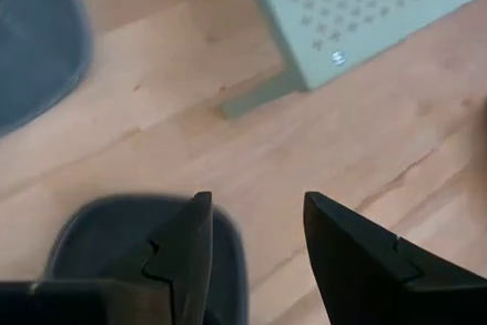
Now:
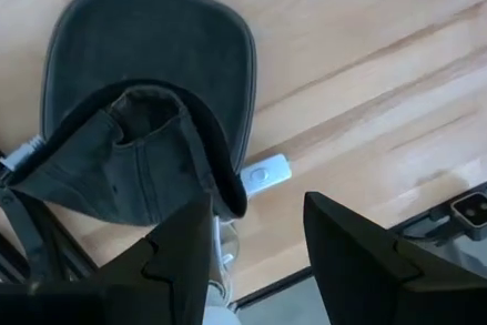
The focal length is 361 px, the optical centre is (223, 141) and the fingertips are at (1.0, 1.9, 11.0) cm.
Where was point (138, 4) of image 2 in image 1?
[131, 211]
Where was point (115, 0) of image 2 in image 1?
[112, 209]
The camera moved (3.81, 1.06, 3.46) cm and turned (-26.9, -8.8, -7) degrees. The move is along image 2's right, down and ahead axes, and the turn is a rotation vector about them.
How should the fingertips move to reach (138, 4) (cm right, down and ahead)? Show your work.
Same point in image 1: (131, 211)
Lens distortion: small
Corrected for the turn = (131, 211) rotated by (26.9, 8.8, 7) degrees = (190, 30)
Disparity in x = 190 - 138 = 52 px
Pixels from centre = 190 - 223 = -33 px
Depth = (focal length * move right - pixels from centre * move ahead) / disparity = (361 * 3.81 - (-33) * 3.46) / 52 = (1375.41 - (-114.18)) / 52 = 1489.59 / 52 = 28.6 cm
Right of the camera = (x - centre x) * depth / focal length = (138 - 223) * 28.6 / 361 = -6.7 cm
Down from the camera = (y - centre y) * depth / focal length = (4 - 141) * 28.6 / 361 = -10.9 cm
Offset = (right, down, depth) - fingertips = (-6.7, -10.9, 28.6) - (1.0, 1.9, 11.0) = (-7.7, -12.8, 17.6) cm
Is that point where the fingertips would close? no
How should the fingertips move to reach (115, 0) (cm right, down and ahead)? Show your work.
Same point in image 1: (112, 209)
Lens distortion: small
Corrected for the turn = (112, 209) rotated by (26.9, 8.8, 7) degrees = (172, 26)
Disparity in x = 172 - 115 = 57 px
Pixels from centre = 172 - 223 = -51 px
Depth = (focal length * move right - pixels from centre * move ahead) / disparity = (361 * 3.81 - (-51) * 3.46) / 57 = (1375.41 - (-176.46)) / 57 = 1551.87 / 57 = 27.2 cm
Right of the camera = (x - centre x) * depth / focal length = (115 - 223) * 27.2 / 361 = -8.1 cm
Down from the camera = (y - centre y) * depth / focal length = (0 - 141) * 27.2 / 361 = -10.6 cm
Offset = (right, down, depth) - fingertips = (-8.1, -10.6, 27.2) - (1.0, 1.9, 11.0) = (-9.1, -12.5, 16.2) cm
Is that point where the fingertips would close? no
